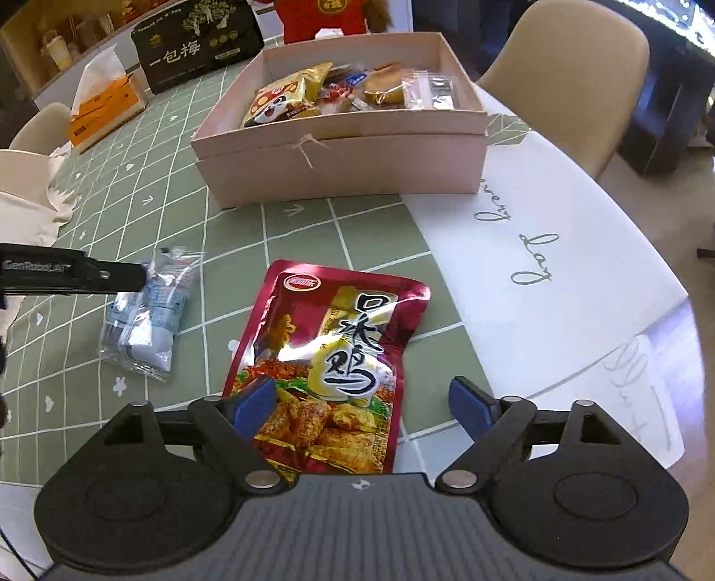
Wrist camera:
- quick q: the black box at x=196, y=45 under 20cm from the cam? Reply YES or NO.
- NO.
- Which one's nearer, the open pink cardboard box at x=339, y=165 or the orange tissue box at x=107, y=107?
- The open pink cardboard box.
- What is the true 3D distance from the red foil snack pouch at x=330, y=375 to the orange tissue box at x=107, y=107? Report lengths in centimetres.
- 61.1cm.
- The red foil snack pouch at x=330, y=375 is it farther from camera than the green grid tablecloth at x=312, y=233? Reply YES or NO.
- NO.
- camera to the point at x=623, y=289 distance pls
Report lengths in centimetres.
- 15.1cm.
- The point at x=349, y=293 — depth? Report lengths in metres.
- 0.172m.
